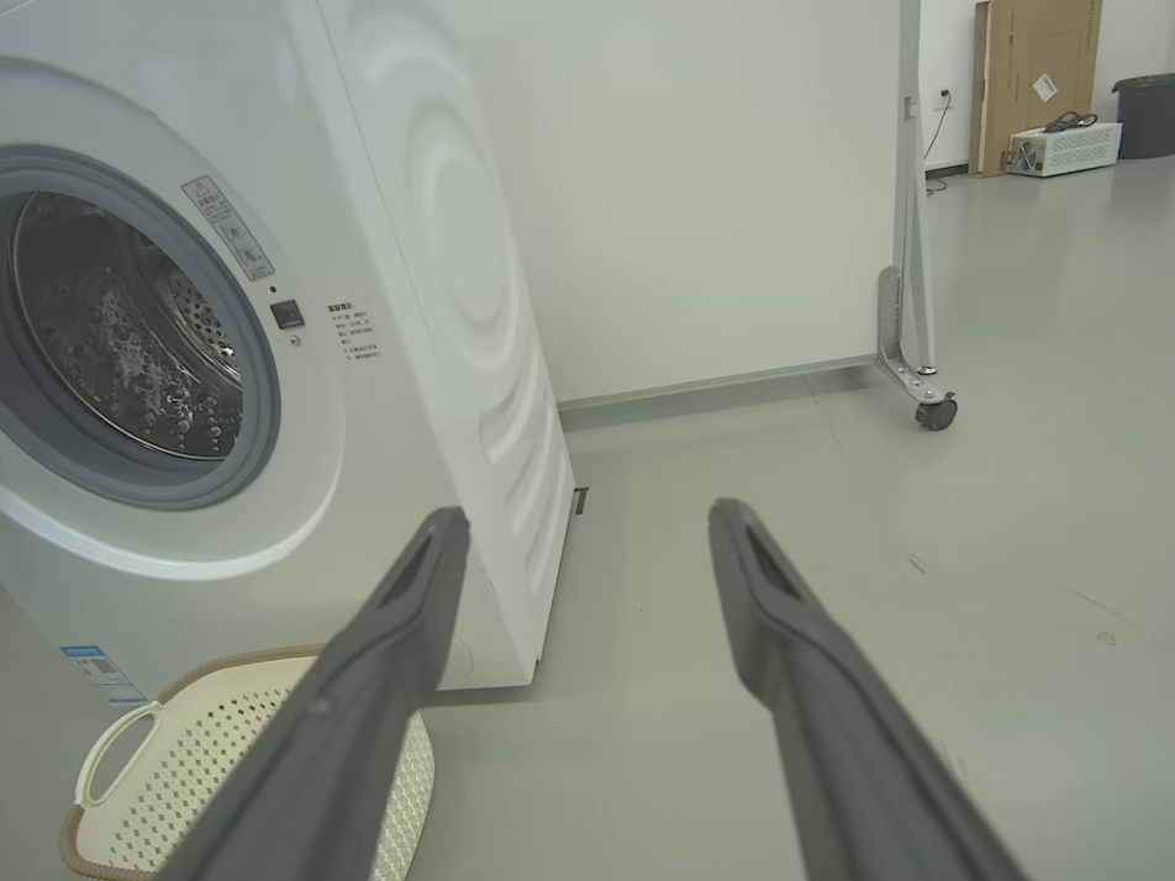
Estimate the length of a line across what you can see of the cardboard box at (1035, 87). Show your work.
Real span ≈ 43.5 cm
Opposite edges: (975, 85), (1092, 90)
Span in pixels = √((1092 − 975)² + (90 − 85)²) = 117 px
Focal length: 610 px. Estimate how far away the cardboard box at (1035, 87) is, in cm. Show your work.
Distance from the camera = focal length × real span ÷ span in pixels = 610 × 43.5 ÷ 117 = 226.8 cm
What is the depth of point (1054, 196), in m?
2.008
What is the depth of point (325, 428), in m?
0.529
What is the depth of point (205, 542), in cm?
61.3
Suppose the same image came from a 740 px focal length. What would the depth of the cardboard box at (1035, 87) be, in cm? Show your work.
Distance from the camera = focal length × real span ÷ span in pixels = 740 × 43.5 ÷ 117 = 275.1 cm
